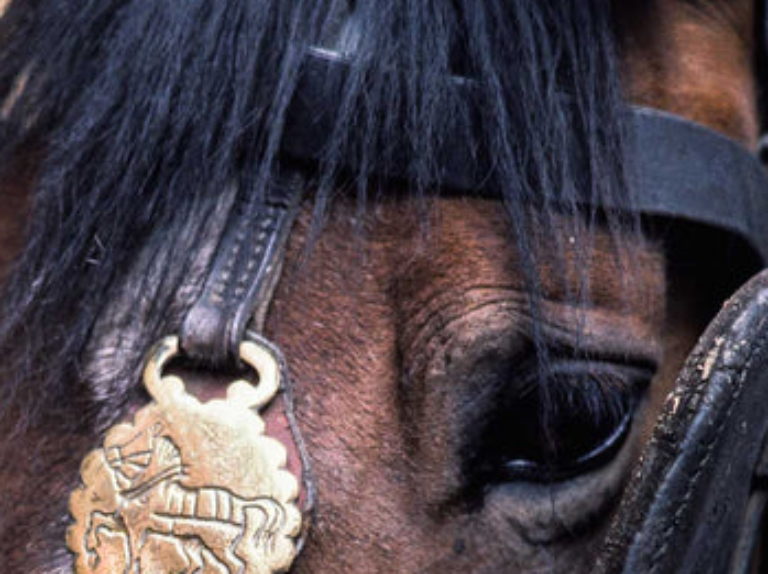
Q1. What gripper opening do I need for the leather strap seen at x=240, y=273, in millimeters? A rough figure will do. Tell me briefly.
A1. Looks like 18 mm.

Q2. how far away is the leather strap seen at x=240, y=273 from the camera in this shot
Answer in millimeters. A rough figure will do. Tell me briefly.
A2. About 651 mm from the camera.

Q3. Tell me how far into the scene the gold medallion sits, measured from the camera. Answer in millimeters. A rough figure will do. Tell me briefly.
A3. Close to 627 mm.

